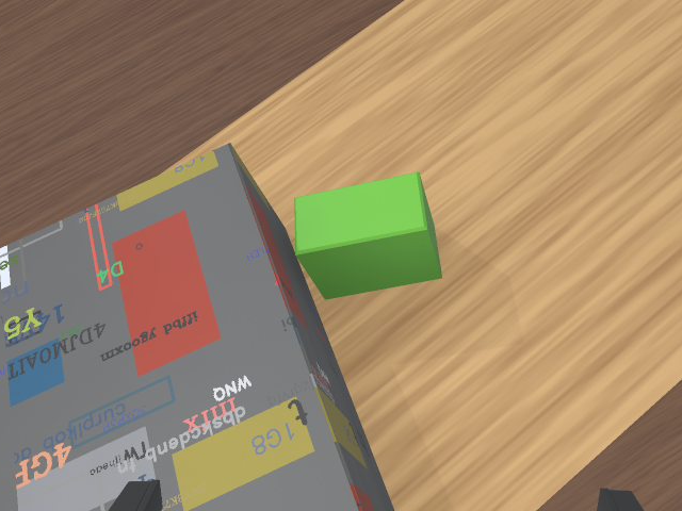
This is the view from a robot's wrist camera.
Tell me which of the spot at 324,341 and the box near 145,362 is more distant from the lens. Of the spot at 324,341 and the box near 145,362, the one sitting further away is the spot at 324,341.
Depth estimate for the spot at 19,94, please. The camera sees the spot at 19,94 at a depth of 38.4 centimetres.
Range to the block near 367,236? From the viewpoint of this photo, the block near 367,236 is 22.9 centimetres away.
